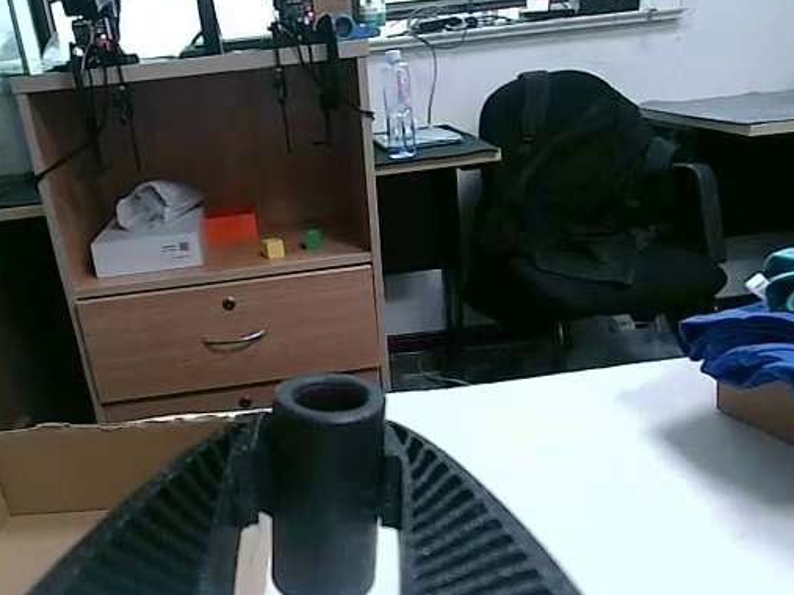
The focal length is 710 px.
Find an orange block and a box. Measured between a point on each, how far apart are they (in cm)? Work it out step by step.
Orange block: pixel (229, 223), depth ~ 111.5 cm
Box: pixel (173, 246), depth ~ 101.8 cm
Offset across the image ~ 8.2 cm
Depth offset = 111.5 - 101.8 = 9.7 cm
Distance = sqrt(offset across the image**2 + depth offset**2) = sqrt(8.2**2 + 9.7**2) = 12.7 cm
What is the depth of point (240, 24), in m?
1.34
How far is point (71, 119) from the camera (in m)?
1.00
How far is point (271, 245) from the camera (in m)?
1.03
